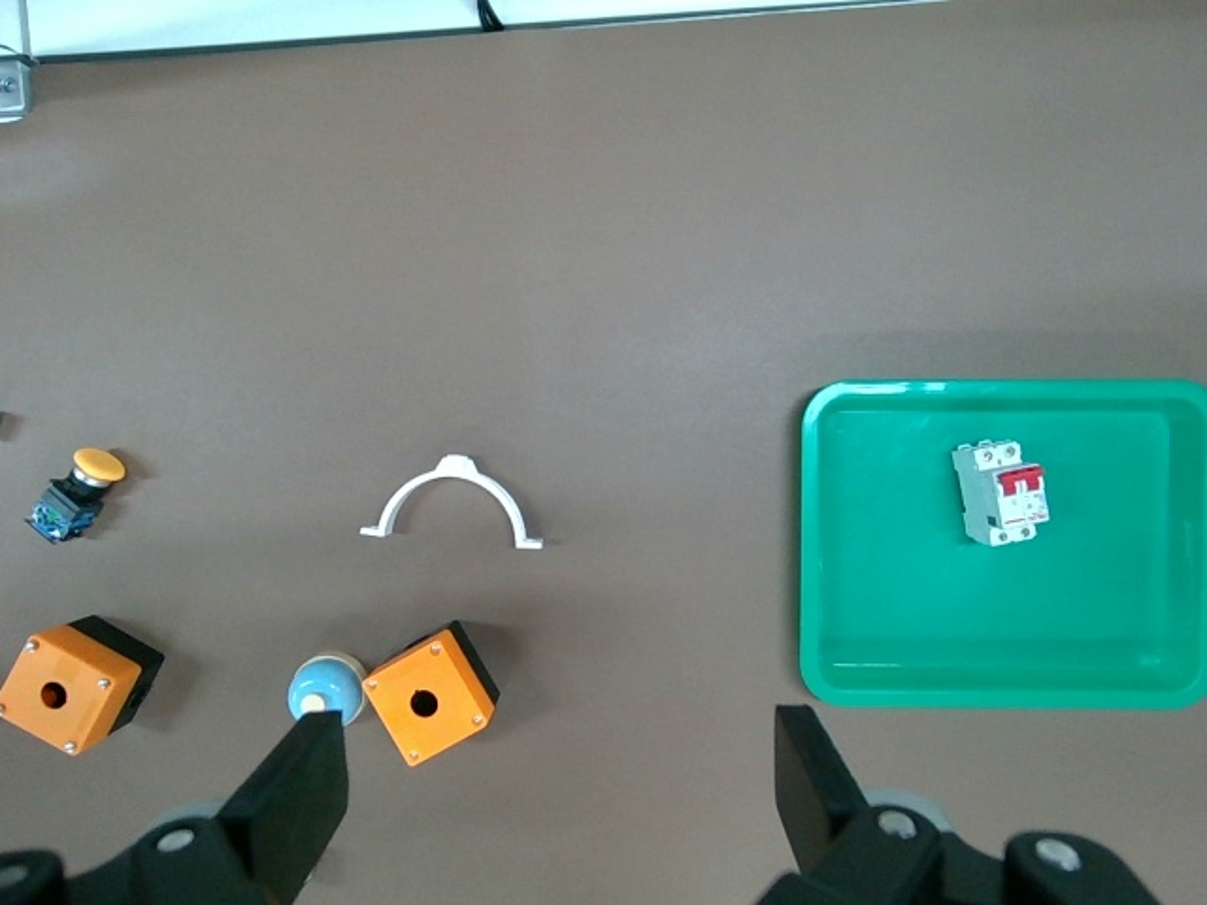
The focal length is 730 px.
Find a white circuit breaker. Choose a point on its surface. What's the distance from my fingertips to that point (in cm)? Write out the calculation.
Where the fingertips would meet: at (559, 721), depth ≈ 16.4 cm
White circuit breaker: at (1004, 494), depth ≈ 54.1 cm
Ahead = object depth - fingertip depth = 54.1 - 16.4 = 37.7 cm
Right of the fingertips ≈ 30.6 cm
Down from the fingertips ≈ -3.0 cm
Straight-line distance = √(ahead² + right² + down²) = √(37.7² + 30.6² + (-3.0)²) = 48.6 cm
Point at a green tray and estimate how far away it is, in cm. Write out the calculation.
Position in the image: (1083, 613)
Edges: (1002, 706), (1005, 382)
Apparent span = √((1005 - 1002)² + (706 - 382)²) = 324 px
Real span ≈ 26.2 cm
Depth = focal length × real span / apparent span = 730 × 26.2 / 324 = 59.0 cm
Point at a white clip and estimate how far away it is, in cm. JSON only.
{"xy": [455, 466], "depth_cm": 60.6}
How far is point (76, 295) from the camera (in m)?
0.625
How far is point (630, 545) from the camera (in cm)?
61.8
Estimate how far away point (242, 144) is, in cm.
61.5
